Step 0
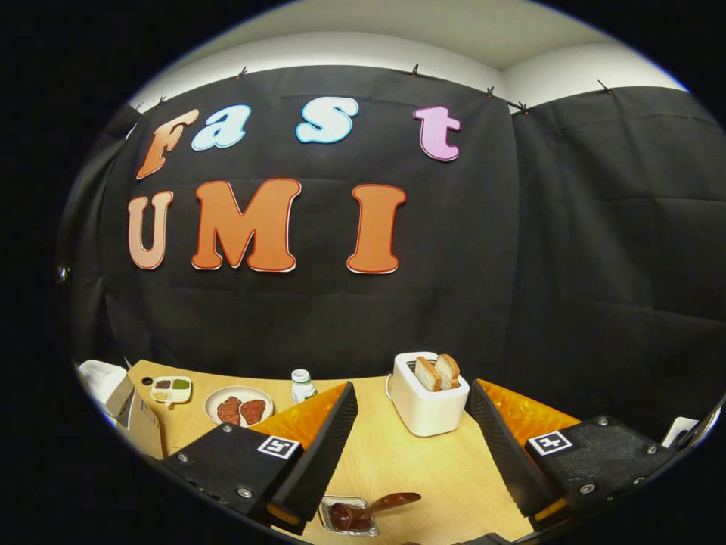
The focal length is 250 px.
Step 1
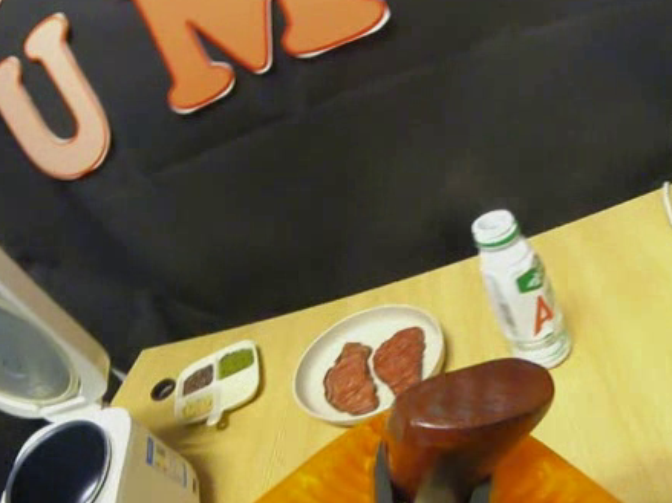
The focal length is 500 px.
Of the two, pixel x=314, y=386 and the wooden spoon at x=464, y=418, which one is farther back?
Pixel x=314, y=386

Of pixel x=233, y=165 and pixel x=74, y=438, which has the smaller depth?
Pixel x=74, y=438

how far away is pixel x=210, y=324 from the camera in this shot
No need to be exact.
Approximately 104cm

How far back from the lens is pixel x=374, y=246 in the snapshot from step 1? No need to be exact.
Approximately 82cm

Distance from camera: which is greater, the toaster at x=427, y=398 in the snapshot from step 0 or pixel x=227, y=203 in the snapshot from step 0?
Pixel x=227, y=203 in the snapshot from step 0

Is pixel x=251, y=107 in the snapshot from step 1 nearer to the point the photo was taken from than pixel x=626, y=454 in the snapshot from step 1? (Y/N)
N

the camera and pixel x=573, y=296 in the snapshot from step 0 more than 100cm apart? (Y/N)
N

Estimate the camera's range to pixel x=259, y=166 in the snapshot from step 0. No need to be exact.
Approximately 66cm

